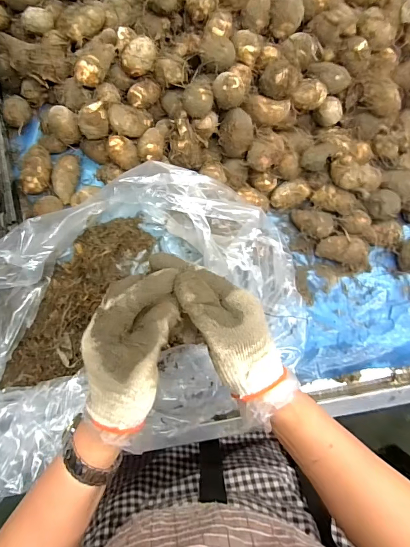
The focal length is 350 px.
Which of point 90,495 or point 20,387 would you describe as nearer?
point 90,495

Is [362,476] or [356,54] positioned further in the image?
[356,54]

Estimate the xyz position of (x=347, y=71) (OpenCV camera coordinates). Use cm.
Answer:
(16.7, -24.7, 43.2)

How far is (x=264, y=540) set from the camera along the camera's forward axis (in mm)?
304

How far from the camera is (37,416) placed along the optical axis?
0.403 meters

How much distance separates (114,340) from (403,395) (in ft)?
1.266

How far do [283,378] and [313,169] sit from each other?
0.859ft

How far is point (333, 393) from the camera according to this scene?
50.9cm

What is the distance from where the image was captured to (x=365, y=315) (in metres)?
0.518

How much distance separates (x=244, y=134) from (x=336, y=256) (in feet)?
0.647

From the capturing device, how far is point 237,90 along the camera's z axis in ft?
1.263

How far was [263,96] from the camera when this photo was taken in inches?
16.57

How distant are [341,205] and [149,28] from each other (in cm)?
33.2

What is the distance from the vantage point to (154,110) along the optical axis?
436 millimetres

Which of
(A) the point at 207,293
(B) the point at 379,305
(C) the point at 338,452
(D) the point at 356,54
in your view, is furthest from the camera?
(B) the point at 379,305

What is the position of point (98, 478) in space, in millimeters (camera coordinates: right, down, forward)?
(-94, 173, 312)

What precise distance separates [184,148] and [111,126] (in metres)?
0.099

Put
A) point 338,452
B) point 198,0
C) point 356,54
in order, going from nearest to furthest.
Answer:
point 338,452
point 198,0
point 356,54

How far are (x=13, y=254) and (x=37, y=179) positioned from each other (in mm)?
122

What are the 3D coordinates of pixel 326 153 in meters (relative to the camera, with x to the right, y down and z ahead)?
(0.143, -0.150, 0.444)

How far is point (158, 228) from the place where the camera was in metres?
0.470

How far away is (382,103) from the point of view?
44.4cm
